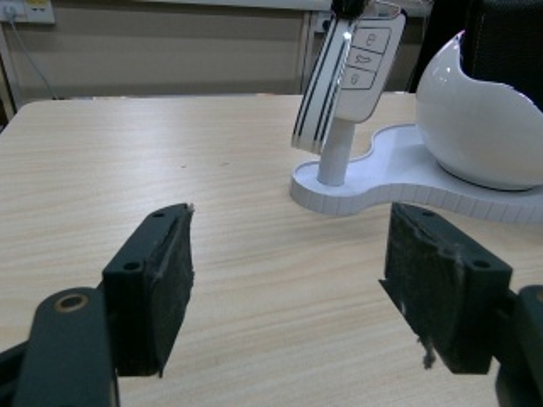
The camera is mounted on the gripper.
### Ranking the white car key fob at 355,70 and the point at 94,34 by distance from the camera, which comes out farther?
The point at 94,34.

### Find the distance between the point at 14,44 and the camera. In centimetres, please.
123.5 centimetres.

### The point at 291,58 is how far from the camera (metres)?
1.521 metres.

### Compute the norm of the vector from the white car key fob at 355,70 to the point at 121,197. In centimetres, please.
17.2 centimetres.

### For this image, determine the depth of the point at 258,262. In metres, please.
0.203 metres.

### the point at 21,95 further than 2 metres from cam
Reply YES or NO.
NO.

